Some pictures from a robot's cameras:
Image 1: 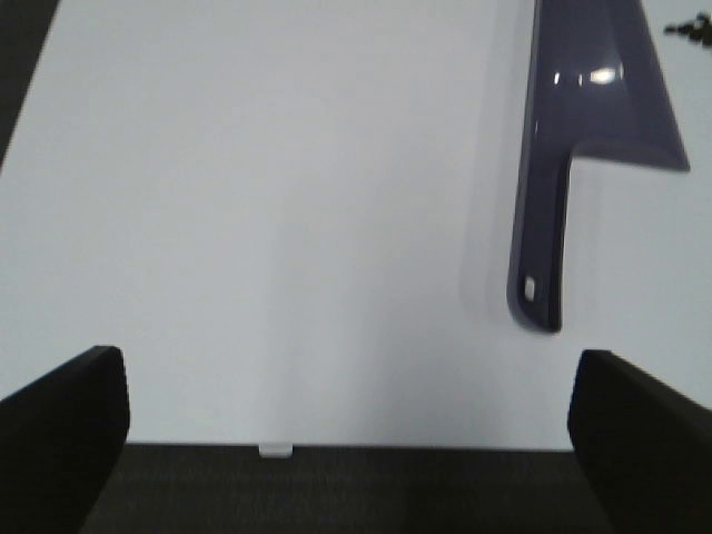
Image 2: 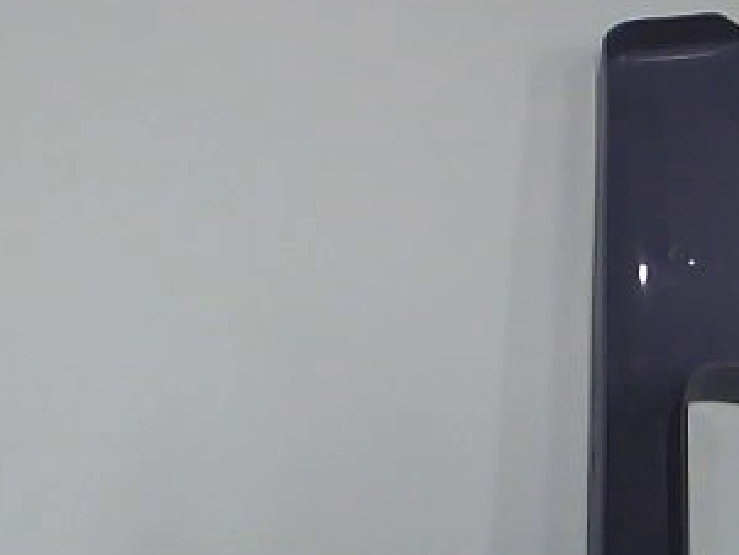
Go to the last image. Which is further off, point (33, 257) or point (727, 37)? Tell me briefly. I think point (727, 37).
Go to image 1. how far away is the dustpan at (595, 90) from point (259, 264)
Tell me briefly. Approximately 27.5 centimetres.
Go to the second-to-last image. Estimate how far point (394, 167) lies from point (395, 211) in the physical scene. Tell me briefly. Roughly 3.5 centimetres.
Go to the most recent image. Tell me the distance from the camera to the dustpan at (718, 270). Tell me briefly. Looks like 47.0 centimetres.
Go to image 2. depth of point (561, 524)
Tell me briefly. It's 40.7 centimetres away.
